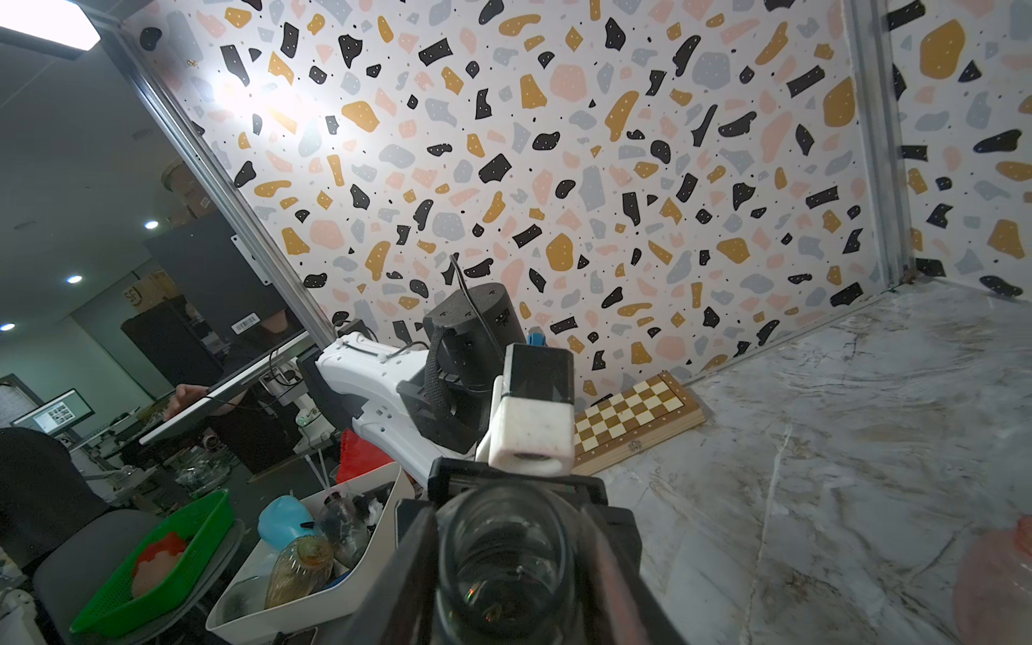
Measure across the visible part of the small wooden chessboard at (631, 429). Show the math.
Real span ≈ 11.3 cm
Opposite edges: (615, 395), (641, 450)
Span in pixels = √((641 - 615)² + (450 - 395)²) = 61 px
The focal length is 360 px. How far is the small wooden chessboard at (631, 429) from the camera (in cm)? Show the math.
Distance = focal length × real span / span in pixels = 360 × 11.3 / 61 = 66.7 cm
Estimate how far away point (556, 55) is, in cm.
59.0
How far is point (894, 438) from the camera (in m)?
0.43
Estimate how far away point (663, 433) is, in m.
0.59
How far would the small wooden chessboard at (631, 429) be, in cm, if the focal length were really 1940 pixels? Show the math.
Distance = focal length × real span / span in pixels = 1940 × 11.3 / 61 = 359.4 cm
